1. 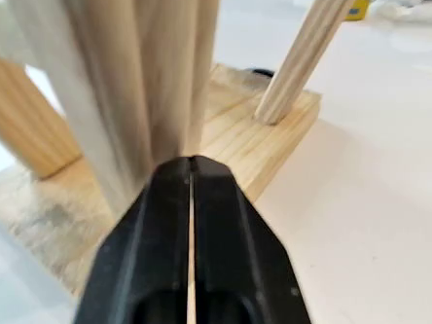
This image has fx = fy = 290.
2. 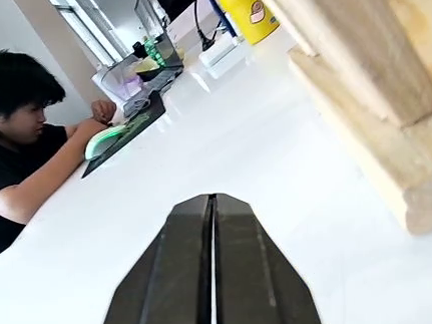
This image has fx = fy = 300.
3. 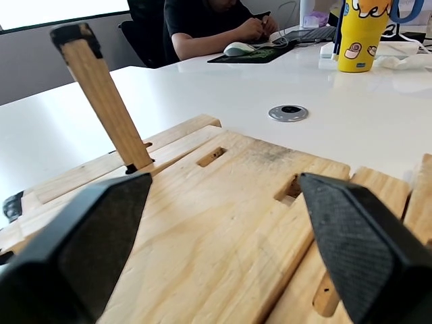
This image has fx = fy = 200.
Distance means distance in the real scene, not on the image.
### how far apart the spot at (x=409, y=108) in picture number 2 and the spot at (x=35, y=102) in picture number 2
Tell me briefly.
Close to 960 mm.

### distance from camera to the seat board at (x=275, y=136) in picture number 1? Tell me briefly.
230 mm from the camera.

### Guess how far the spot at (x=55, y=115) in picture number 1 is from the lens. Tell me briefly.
About 179 mm.

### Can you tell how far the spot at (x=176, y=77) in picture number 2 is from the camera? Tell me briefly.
Estimated at 924 mm.

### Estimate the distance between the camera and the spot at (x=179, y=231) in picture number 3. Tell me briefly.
Close to 136 mm.

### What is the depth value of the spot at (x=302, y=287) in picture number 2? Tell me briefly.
I'd say 60 mm.

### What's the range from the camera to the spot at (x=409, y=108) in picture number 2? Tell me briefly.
Around 131 mm.

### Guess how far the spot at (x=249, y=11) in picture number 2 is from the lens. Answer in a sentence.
The spot at (x=249, y=11) in picture number 2 sits about 551 mm away.

